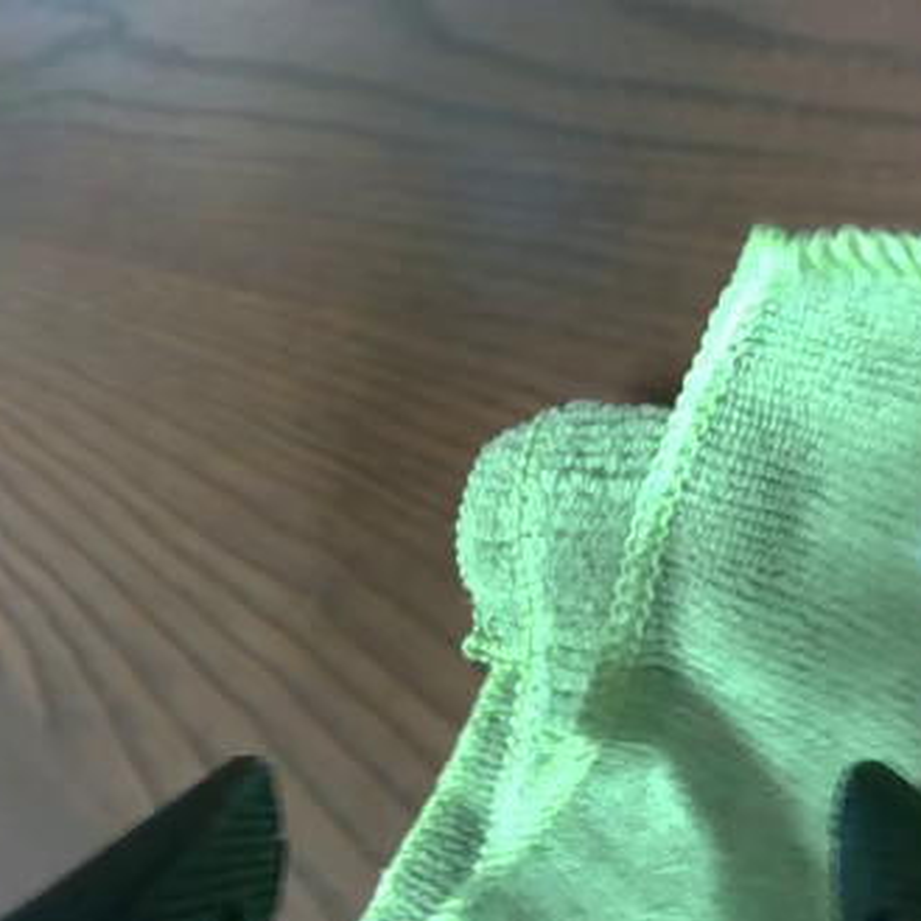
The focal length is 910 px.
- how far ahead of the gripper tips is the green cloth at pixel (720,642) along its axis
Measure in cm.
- 2.8 centimeters
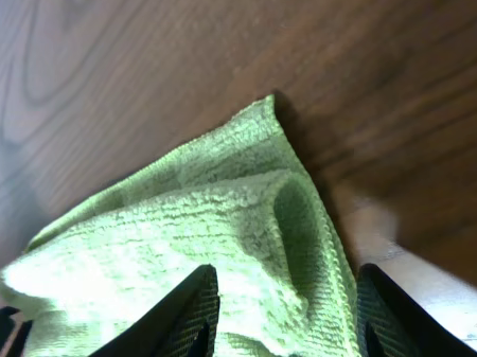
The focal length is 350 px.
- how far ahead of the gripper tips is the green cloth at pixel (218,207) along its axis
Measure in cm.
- 3.5 centimeters
